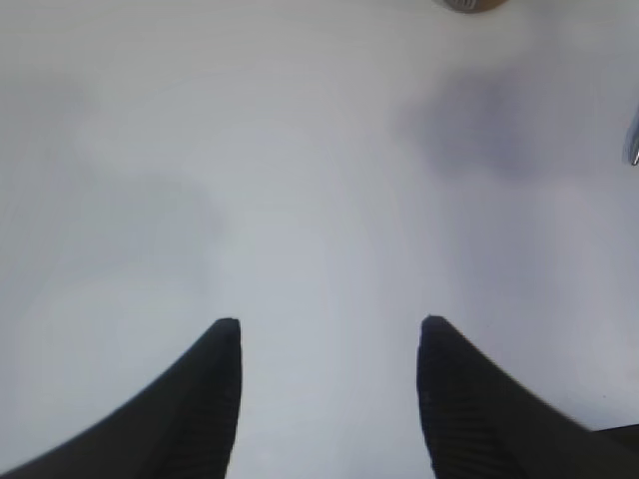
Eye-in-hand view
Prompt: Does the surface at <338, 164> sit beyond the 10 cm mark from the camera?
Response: yes

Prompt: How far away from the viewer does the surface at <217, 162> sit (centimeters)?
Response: 35 cm

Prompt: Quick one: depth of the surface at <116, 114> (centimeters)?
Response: 36 cm

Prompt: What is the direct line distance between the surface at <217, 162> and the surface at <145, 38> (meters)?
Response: 0.11 m

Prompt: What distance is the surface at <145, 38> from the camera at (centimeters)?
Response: 36 cm

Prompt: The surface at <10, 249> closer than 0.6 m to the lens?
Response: yes

